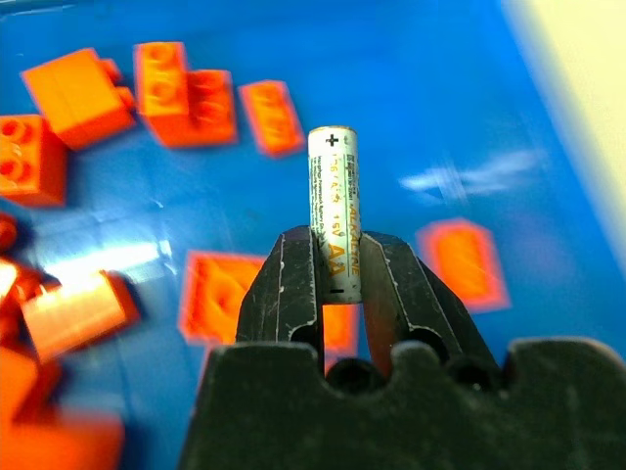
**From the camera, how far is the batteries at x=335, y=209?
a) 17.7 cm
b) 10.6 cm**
b) 10.6 cm

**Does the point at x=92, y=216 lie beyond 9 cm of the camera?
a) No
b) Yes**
b) Yes

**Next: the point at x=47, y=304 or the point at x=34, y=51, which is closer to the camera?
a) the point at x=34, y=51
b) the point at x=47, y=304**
b) the point at x=47, y=304

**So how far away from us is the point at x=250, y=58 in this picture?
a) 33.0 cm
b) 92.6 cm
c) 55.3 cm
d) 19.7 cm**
d) 19.7 cm

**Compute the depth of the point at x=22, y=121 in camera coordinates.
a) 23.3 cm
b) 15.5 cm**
b) 15.5 cm

